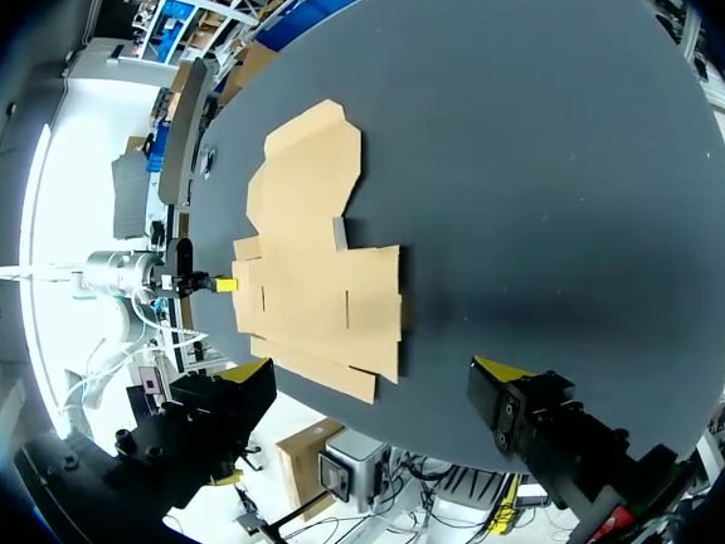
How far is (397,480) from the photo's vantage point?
0.939 meters

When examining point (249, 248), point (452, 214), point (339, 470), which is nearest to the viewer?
point (452, 214)

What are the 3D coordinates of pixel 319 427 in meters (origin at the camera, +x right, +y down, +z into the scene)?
(-0.247, 0.854, 1.271)

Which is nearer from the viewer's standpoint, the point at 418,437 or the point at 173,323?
the point at 418,437

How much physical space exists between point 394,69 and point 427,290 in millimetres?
270

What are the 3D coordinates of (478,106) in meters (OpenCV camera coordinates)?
(0.111, -0.161, 0.203)

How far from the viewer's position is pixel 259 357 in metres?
0.441

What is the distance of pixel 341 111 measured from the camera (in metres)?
0.310

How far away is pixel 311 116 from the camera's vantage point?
0.348 metres

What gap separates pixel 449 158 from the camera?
0.745 feet

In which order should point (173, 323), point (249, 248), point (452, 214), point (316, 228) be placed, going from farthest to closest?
point (173, 323) → point (249, 248) → point (316, 228) → point (452, 214)

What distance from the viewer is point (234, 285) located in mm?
449

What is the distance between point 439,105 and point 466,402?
0.302m

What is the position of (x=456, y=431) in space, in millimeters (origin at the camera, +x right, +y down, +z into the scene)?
(95, 166, 227)

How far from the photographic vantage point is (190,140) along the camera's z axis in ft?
5.191

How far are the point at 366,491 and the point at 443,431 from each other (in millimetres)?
1096

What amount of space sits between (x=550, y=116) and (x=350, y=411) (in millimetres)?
401

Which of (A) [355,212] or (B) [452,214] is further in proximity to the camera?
(A) [355,212]

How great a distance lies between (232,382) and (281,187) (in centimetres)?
36.3

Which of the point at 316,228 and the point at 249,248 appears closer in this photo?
the point at 316,228

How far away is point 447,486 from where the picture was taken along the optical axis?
0.722 metres

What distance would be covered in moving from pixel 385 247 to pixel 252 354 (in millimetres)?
364

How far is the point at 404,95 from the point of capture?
0.253 metres
